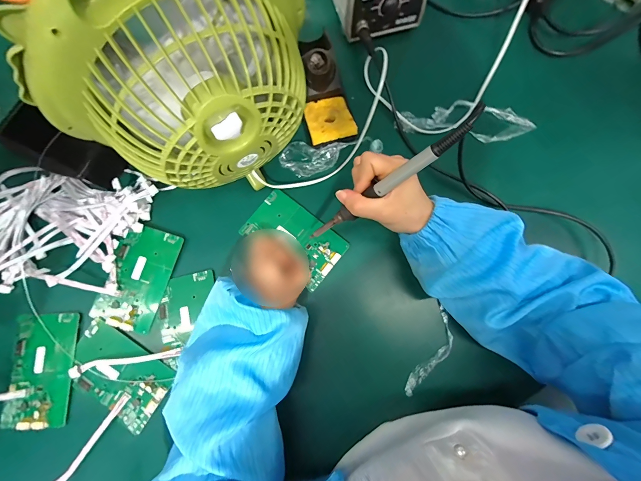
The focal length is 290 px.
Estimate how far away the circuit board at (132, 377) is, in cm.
36.3
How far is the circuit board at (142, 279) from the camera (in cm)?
38.5
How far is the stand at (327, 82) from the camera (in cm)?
40.3
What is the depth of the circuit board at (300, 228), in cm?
39.8
